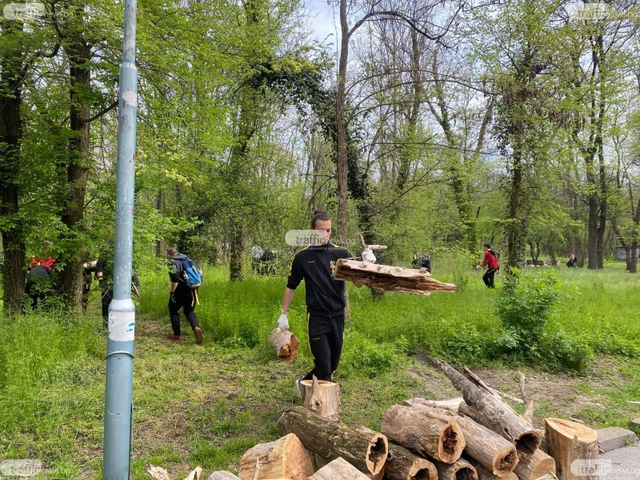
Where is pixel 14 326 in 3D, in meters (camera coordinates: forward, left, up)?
(5.54, 4.18, -1.19)

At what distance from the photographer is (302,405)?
3783 mm

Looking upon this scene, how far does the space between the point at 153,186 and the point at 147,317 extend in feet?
9.83

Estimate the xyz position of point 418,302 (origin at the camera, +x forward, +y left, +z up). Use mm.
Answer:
(9727, -2353, -1508)

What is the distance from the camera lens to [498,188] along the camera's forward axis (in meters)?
11.7

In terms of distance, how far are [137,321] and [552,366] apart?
798cm

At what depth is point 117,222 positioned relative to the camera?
8.62ft

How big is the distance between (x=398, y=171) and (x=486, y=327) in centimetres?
604

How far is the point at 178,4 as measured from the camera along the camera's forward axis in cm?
679

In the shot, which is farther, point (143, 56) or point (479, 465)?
point (143, 56)

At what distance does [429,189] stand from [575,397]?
750cm

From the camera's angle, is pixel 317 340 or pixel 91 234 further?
pixel 91 234

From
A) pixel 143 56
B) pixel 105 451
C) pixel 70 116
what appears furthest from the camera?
pixel 70 116

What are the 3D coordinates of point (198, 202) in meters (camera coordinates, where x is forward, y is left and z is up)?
(11.28, 3.38, 1.06)

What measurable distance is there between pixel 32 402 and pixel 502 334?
628cm

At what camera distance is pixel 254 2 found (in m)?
9.91

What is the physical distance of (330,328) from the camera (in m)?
4.03

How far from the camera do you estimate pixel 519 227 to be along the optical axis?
1106 cm

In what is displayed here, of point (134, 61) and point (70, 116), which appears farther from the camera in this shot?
point (70, 116)

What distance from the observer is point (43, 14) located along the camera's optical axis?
17.7 ft

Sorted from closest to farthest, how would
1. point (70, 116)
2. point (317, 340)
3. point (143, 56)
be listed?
point (317, 340), point (143, 56), point (70, 116)

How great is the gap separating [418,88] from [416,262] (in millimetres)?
5179

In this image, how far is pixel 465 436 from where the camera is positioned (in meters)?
2.87
